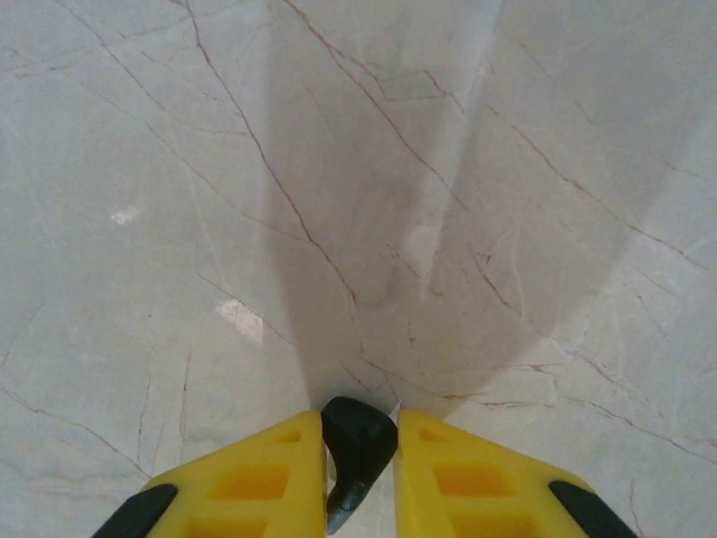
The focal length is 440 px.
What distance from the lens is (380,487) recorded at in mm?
98

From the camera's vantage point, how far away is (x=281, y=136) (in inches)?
3.06

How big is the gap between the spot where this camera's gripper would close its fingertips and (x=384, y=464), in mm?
7

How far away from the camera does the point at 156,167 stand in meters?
0.081

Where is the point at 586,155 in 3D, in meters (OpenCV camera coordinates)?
(0.040, -0.020, 0.075)

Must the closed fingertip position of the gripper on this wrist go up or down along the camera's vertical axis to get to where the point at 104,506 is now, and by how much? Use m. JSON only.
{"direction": "down", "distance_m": 0.022}

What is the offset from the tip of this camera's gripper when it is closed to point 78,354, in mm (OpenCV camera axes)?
(-61, -17, 1)

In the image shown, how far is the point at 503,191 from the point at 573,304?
2.6 cm

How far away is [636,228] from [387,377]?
0.054 metres

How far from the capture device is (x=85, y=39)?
0.248 ft

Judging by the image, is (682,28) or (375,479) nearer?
(682,28)

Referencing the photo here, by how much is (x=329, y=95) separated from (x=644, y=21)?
0.051 m

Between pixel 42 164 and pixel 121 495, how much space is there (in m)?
0.078

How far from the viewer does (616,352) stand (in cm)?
8.5

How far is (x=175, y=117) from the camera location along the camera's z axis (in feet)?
0.256

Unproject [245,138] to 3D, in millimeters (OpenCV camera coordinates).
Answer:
(-19, -24, 78)

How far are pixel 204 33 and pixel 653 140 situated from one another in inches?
3.06

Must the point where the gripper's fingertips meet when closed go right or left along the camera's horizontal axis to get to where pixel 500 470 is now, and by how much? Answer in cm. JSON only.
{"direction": "right", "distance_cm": 2.1}

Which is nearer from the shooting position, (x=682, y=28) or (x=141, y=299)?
(x=682, y=28)

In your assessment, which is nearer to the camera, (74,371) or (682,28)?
(682,28)

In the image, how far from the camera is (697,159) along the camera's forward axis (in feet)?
0.242

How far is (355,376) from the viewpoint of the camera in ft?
0.297

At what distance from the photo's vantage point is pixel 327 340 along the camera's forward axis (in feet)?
0.290

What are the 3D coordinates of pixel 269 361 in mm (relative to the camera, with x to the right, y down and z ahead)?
(-17, 19, 91)
